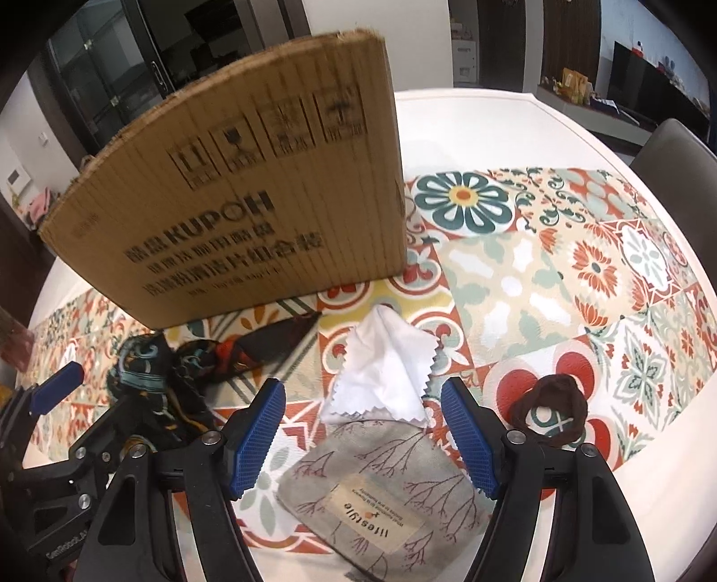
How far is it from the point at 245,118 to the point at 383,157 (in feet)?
0.20

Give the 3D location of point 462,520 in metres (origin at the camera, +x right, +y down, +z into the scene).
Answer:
(0.045, 0.096, 0.092)

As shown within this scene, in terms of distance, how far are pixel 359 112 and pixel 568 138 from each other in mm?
412

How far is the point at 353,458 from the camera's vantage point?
0.12m

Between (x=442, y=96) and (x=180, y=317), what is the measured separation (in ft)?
1.68

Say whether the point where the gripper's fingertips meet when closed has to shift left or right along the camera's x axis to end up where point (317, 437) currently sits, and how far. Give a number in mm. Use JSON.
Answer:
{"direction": "left", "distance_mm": 28}

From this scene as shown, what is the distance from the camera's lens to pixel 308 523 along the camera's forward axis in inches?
4.47

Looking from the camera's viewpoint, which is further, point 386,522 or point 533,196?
point 533,196

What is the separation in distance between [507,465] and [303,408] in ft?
0.40

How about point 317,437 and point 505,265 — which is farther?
point 505,265

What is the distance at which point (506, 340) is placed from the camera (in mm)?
156

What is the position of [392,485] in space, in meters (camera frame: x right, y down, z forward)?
(0.015, 0.088, 0.116)

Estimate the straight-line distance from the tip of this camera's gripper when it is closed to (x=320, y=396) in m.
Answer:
0.04

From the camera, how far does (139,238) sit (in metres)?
0.11

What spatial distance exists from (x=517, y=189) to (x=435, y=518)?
273 millimetres

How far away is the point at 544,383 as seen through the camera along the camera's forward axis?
4.91 inches

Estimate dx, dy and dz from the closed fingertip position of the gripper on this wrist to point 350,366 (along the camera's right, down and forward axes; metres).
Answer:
(-0.008, -0.004, 0.020)

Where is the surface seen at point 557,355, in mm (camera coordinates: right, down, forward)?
(125, 30, 144)

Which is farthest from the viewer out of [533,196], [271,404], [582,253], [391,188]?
[533,196]

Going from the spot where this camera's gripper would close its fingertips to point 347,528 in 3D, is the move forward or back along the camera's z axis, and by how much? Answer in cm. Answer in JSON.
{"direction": "back", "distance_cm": 2.0}

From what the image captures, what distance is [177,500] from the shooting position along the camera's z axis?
0.13 m

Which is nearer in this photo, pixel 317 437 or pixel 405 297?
pixel 317 437

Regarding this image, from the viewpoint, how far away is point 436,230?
0.21 metres

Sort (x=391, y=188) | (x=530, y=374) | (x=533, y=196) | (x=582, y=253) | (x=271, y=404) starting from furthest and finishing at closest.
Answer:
1. (x=533, y=196)
2. (x=582, y=253)
3. (x=530, y=374)
4. (x=391, y=188)
5. (x=271, y=404)

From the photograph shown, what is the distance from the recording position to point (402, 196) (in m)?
0.13

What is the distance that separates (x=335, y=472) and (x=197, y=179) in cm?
15.2

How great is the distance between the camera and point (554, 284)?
0.17m
